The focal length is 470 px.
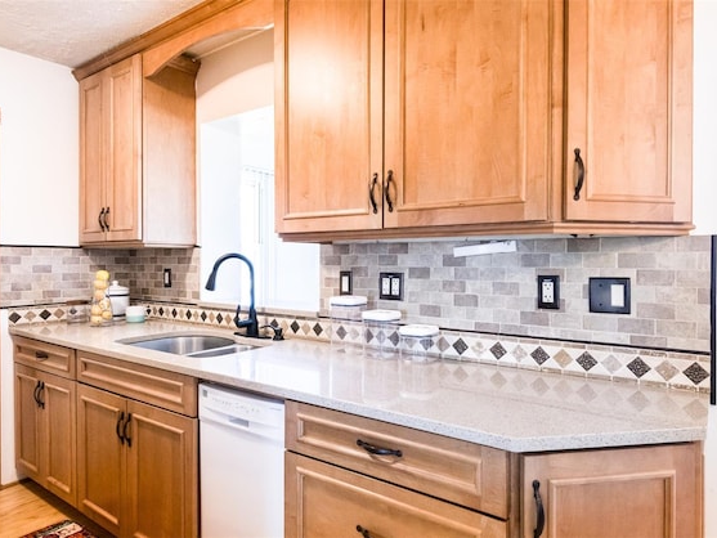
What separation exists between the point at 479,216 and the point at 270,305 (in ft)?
4.58

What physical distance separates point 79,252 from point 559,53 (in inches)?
114

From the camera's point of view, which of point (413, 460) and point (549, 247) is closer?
point (413, 460)

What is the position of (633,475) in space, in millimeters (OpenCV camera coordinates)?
(620, 466, 1065)

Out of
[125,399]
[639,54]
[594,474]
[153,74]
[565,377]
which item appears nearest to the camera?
[594,474]

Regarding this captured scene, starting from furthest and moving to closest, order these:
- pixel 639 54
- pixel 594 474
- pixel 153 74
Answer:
pixel 153 74 → pixel 639 54 → pixel 594 474

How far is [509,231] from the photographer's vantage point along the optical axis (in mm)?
1362

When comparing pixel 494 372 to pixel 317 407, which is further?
pixel 494 372

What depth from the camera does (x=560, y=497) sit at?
1042mm

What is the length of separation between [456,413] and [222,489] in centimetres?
92

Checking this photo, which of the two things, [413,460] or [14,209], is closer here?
[413,460]

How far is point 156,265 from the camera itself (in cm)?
297

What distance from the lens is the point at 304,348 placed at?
2.01m

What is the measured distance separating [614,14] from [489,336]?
3.41 ft

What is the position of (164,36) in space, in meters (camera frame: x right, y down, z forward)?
(-0.98, -1.17, 2.37)

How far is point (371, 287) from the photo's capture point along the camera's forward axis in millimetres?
1998

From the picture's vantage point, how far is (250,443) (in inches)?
59.7

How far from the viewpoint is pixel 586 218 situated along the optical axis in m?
1.26

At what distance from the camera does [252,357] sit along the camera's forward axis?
1814mm

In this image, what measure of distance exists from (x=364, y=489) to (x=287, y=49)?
159 cm

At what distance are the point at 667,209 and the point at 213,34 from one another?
6.46 ft

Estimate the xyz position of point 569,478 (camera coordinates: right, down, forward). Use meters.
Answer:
(0.46, 0.46, 1.04)

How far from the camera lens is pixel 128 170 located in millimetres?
2565
